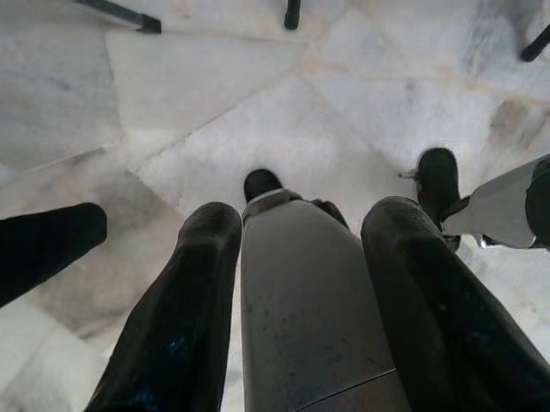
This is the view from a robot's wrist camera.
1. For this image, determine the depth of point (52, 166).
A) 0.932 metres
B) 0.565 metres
B
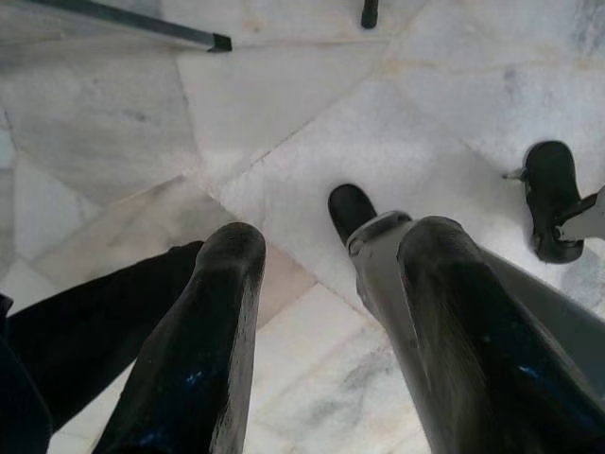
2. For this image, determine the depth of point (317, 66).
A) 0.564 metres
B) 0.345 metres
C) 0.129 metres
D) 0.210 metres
A
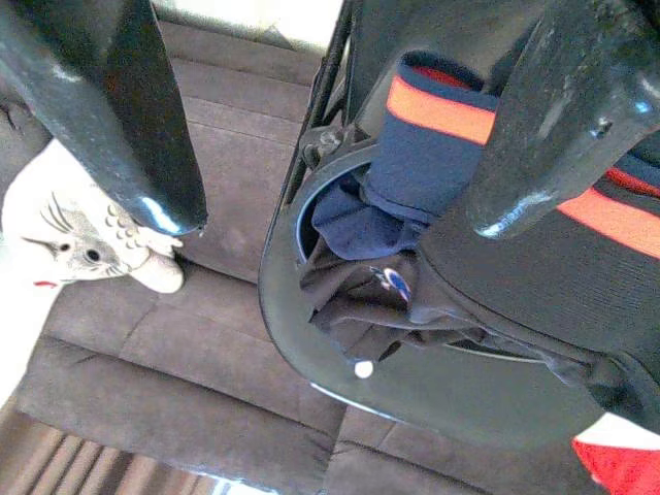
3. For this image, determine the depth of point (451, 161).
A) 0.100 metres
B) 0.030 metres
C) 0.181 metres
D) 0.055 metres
C
